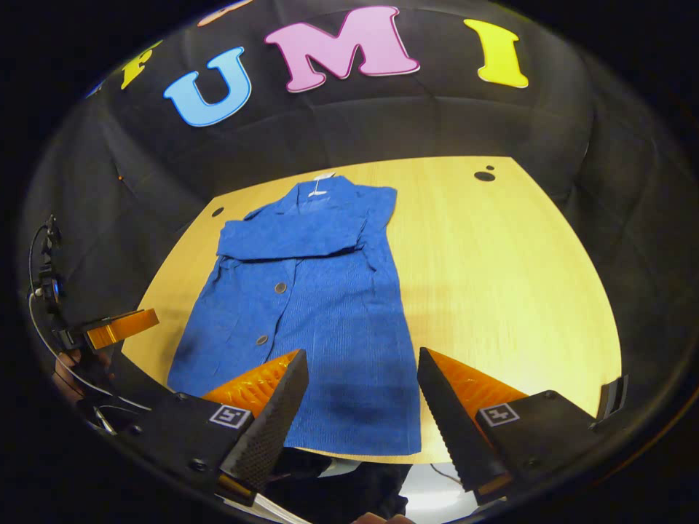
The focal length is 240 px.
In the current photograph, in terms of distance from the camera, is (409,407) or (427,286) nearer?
(409,407)

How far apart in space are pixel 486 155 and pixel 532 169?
18.1 centimetres

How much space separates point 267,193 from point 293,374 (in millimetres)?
730

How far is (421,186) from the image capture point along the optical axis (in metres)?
0.52

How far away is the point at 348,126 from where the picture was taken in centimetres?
56.7

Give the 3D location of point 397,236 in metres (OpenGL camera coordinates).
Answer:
(0.086, 0.051, -0.407)

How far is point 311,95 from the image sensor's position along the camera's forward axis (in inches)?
18.69

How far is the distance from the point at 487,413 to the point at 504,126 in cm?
74.6

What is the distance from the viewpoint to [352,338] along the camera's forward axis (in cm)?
27.2

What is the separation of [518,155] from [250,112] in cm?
83.1

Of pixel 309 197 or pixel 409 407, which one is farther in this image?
pixel 309 197

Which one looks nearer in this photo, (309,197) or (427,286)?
(427,286)

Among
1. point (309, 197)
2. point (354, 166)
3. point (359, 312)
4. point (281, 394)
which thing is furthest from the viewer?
point (354, 166)

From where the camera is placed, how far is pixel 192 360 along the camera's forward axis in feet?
0.93

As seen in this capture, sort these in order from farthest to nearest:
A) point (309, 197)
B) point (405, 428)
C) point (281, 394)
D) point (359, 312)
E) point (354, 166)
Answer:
point (354, 166)
point (309, 197)
point (359, 312)
point (405, 428)
point (281, 394)

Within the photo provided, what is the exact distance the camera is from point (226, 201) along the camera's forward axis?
78.1 centimetres

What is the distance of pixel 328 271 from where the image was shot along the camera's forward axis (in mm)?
372

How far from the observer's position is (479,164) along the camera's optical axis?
1.775 feet

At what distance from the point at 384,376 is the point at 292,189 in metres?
0.60

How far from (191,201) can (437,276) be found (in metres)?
1.02

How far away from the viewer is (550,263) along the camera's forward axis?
26.9cm

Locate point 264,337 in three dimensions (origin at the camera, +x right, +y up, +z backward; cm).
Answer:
(-11.7, -11.6, -29.1)

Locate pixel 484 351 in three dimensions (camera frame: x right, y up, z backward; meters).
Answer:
(0.157, -0.119, -0.222)
